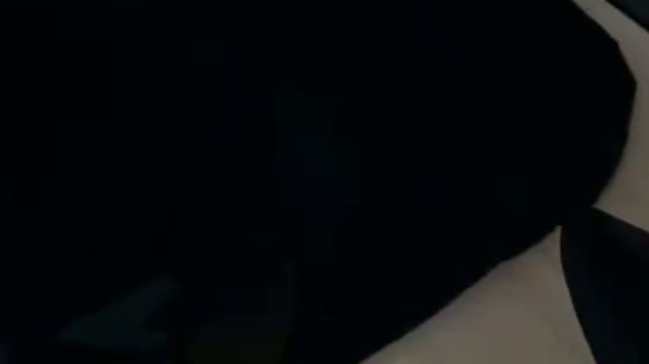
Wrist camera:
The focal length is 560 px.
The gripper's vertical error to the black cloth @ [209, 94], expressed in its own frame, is 0.5 cm up.
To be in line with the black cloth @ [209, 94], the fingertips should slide 7.0 cm left.
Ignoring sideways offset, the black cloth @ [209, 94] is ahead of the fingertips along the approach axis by 7.8 cm.
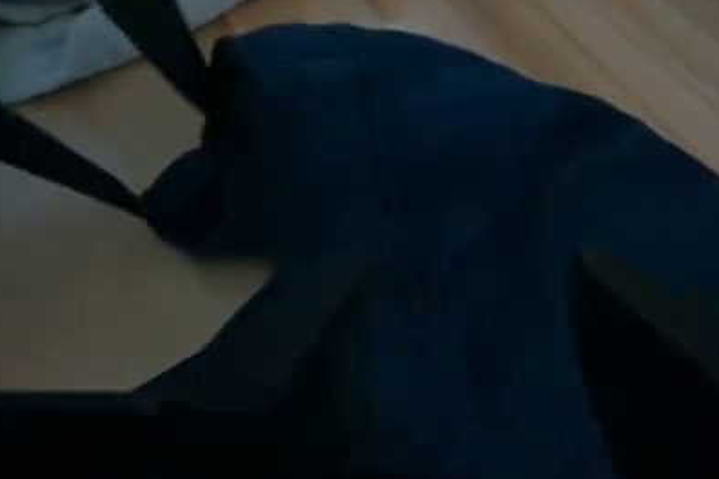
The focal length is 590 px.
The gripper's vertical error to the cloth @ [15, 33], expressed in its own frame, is 2.2 cm up.
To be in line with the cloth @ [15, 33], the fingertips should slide 17.2 cm left.
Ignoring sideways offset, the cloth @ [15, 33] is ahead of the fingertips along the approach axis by 14.5 cm.
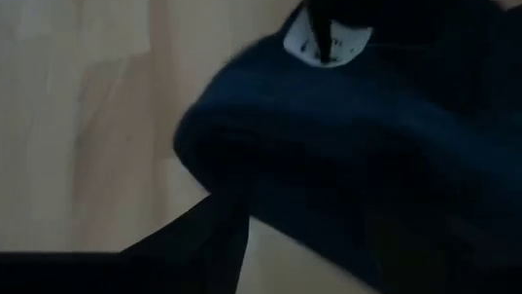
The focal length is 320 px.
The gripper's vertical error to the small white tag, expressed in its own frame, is 4.1 cm up.
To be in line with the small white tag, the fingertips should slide 3.3 cm right.
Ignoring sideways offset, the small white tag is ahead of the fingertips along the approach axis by 10.0 cm.
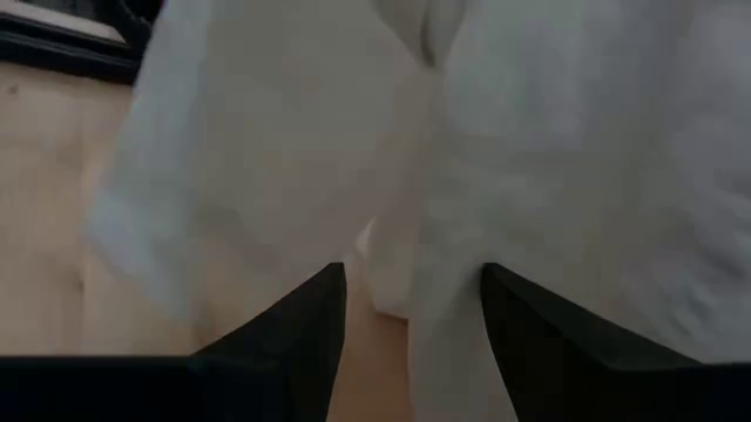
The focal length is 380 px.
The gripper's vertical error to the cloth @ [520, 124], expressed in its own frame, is 4.3 cm up.
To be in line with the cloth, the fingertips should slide 2.6 cm right.
